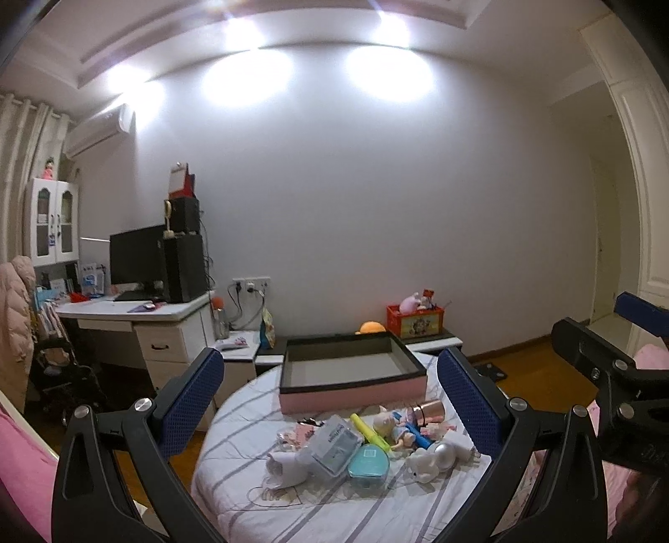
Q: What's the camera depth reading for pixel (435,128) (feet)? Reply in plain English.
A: I'd estimate 5.0 feet.
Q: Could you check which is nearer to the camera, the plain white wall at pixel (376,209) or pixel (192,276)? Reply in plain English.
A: It looks like pixel (192,276) is nearer.
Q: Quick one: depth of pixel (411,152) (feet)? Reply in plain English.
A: That's 5.0 feet.
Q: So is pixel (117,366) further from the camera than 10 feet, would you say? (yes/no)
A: No
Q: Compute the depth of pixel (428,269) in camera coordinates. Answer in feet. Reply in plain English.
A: The camera is 5.4 feet from pixel (428,269).
